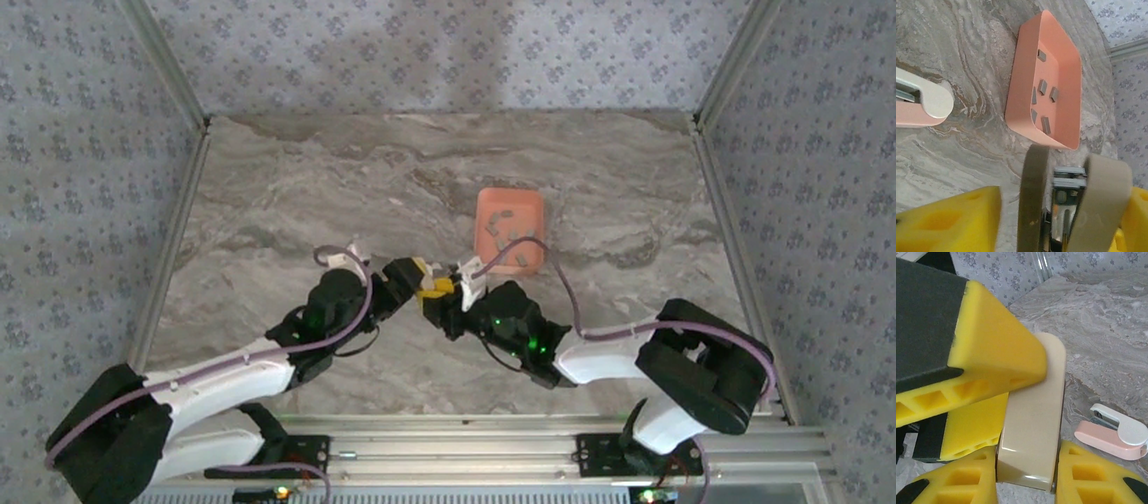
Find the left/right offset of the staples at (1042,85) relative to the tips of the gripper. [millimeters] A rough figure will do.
left: 26 mm
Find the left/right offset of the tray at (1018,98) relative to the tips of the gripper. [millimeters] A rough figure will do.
left: 49 mm
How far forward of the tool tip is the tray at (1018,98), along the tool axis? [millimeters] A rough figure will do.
~180 mm
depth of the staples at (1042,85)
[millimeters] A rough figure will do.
~353 mm
